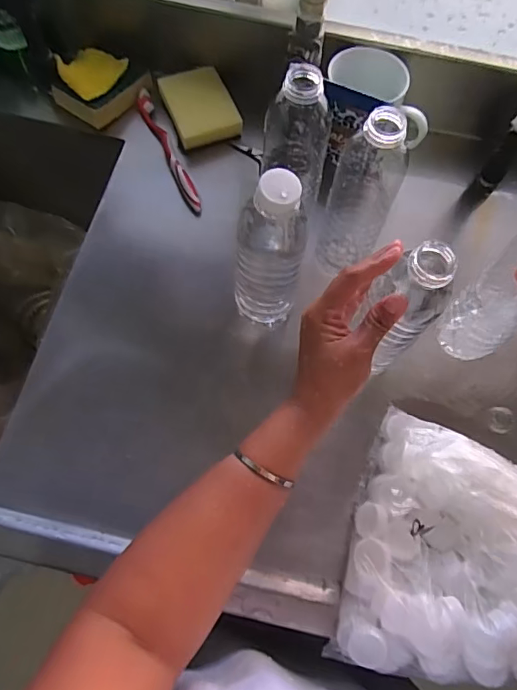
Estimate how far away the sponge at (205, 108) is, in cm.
61.7
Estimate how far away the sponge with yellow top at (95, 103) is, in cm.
62.2
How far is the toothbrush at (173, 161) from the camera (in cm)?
60.5
